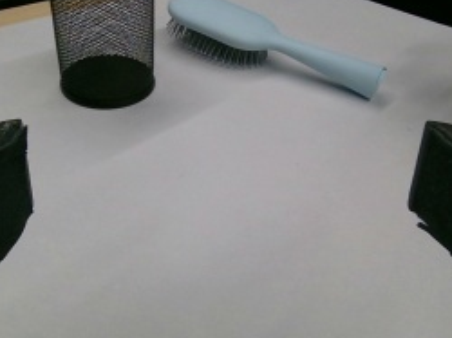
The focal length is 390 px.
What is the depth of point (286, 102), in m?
0.352
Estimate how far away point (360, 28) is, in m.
0.502
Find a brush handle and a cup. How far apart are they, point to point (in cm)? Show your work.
Brush handle: at (346, 69), depth ≈ 35.2 cm
Cup: at (109, 55), depth ≈ 29.5 cm
Difference across the image ≈ 20.1 cm
Depth difference = 35.2 - 29.5 = 5.7 cm
Straight-line distance = √(difference across the image² + depth difference²) = √(20.1² + 5.7²) = 20.9 cm
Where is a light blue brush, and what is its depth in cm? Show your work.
Location: (223, 29)
Edge pixels: (169, 9), (373, 92)
Apparent size = √((373 - 169)² + (92 - 9)²) = 220 px
Physical size ≈ 21.1 cm
Depth = focal length × physical size / apparent size = 390 × 21.1 / 220 = 37.4 cm
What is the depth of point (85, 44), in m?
0.289
